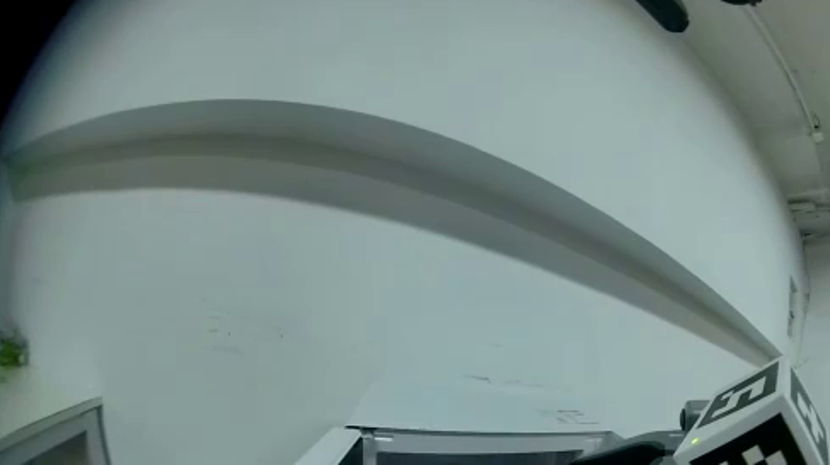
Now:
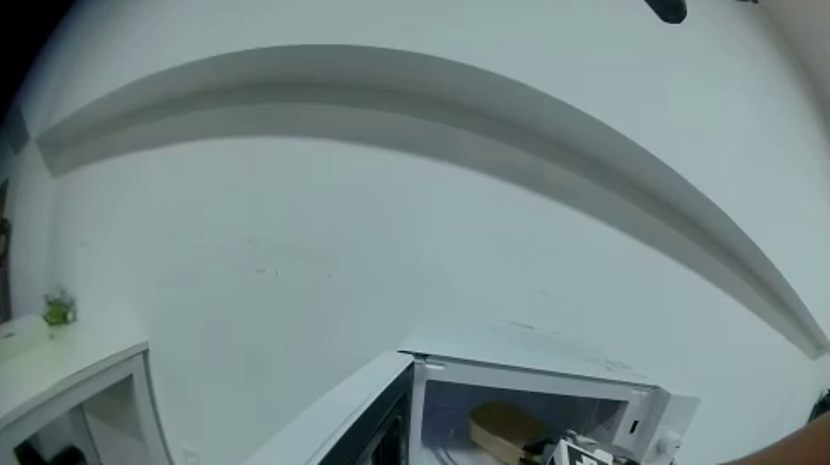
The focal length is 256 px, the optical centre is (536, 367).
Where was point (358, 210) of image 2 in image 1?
[308, 270]
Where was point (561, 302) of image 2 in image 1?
[513, 351]
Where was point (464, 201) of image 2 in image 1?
[412, 260]
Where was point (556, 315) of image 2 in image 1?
[509, 365]
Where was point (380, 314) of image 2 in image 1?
[333, 375]
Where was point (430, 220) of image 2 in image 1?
[379, 279]
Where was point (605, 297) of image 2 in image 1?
[556, 342]
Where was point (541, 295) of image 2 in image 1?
[493, 346]
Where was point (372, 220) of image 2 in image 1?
[321, 281]
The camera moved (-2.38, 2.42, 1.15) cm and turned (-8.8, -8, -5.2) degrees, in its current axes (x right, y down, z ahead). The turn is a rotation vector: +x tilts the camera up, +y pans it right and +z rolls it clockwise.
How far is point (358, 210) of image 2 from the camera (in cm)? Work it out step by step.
In image 1: (308, 270)
Lens distortion: too large to triangulate
Depth ≈ 47.2 cm
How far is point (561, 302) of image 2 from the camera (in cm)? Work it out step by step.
In image 1: (513, 351)
Lens distortion: small
Corrected for the turn = (513, 351) rotated by (8.8, 8, 5.2) degrees = (552, 310)
Shift in x = 552 - 561 = -9 px, too small to triangulate
Depth ≈ 69.6 cm
